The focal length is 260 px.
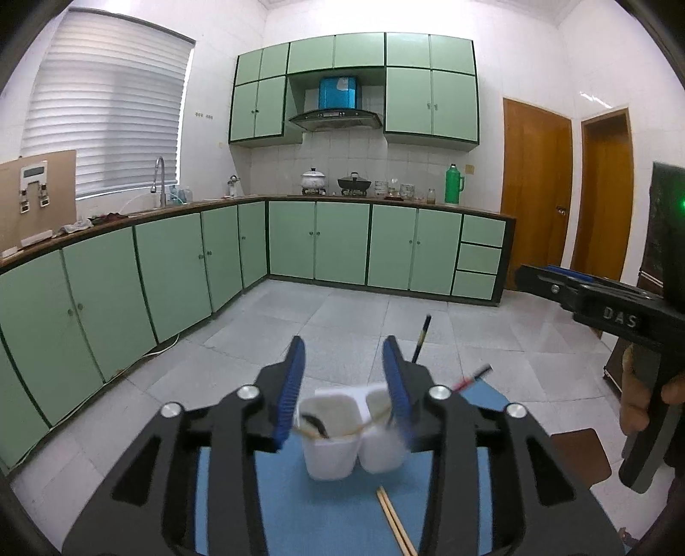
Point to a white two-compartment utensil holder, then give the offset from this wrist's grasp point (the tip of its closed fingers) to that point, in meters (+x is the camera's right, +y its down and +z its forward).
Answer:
(351, 431), offset (0.007, 0.126, 0.117)

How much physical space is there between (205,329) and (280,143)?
2022 mm

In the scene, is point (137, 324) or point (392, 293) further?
point (392, 293)

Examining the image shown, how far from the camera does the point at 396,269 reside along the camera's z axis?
2.145m

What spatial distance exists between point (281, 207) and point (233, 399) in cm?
231.6

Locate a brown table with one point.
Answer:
(582, 453)

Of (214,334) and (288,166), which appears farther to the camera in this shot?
(288,166)

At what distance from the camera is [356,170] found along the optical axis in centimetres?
247.1

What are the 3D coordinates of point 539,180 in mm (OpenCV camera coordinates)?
(2004, -1026, 2019)

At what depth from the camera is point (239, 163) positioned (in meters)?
2.503

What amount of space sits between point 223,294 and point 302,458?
1677 mm

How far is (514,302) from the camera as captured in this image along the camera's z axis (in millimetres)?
2129

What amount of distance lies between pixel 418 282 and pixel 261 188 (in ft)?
6.520

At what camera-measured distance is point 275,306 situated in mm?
1916

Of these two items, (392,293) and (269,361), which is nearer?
(269,361)

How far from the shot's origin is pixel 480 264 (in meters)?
1.940

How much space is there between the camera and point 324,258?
228.4cm

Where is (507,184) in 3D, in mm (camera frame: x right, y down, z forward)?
(1631, -961, 2136)

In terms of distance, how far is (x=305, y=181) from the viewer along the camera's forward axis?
2.289m

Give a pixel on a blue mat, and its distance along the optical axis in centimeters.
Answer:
(342, 504), 24.6 centimeters
